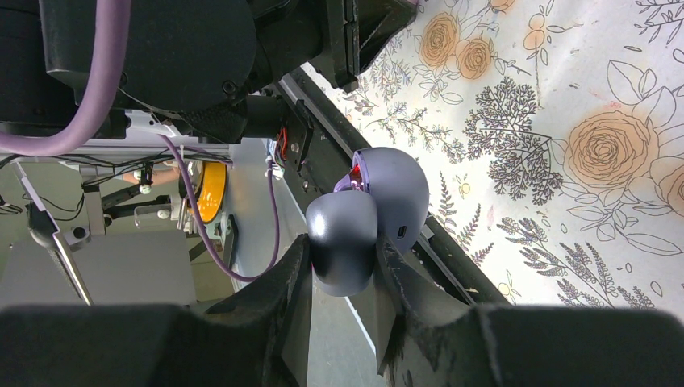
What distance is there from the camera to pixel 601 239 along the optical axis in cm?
18.0

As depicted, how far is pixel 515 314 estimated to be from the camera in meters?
0.033

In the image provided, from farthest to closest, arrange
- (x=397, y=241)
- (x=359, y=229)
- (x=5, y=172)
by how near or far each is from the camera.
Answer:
(x=5, y=172) > (x=397, y=241) > (x=359, y=229)

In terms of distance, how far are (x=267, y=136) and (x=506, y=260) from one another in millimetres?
398

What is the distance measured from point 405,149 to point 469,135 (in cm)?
6.9

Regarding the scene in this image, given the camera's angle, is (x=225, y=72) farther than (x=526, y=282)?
No

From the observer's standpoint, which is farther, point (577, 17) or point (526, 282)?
point (526, 282)

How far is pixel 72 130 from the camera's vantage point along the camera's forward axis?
0.125 meters

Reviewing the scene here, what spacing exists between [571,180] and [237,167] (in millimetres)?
725

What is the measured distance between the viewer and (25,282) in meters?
2.023

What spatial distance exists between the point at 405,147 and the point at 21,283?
264.8cm

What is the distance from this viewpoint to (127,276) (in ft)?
7.423

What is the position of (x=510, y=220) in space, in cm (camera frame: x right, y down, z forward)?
(10.6, 1.5, 22.3)

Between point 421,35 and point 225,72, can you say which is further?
point 421,35

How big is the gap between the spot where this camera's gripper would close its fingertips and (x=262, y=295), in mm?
71

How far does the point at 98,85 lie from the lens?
0.110 metres

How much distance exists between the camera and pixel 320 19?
0.679ft

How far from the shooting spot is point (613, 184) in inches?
6.85

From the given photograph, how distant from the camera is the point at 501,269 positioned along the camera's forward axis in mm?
231

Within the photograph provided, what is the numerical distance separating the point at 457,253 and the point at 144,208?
1203 mm

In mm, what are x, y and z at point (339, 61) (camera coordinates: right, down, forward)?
(-3, -89, 228)

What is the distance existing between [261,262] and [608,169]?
0.606 metres

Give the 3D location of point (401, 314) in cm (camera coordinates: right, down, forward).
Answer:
(1.1, 2.2, 6.5)

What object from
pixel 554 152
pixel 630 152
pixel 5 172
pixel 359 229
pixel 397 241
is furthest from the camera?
pixel 5 172

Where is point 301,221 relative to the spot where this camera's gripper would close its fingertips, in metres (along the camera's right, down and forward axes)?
(-0.063, 0.016, 0.354)

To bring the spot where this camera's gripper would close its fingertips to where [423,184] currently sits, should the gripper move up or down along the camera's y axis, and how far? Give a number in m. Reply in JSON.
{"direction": "up", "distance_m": 0.023}

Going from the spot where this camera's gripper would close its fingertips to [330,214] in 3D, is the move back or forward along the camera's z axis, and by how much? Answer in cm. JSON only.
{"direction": "back", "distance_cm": 2.9}
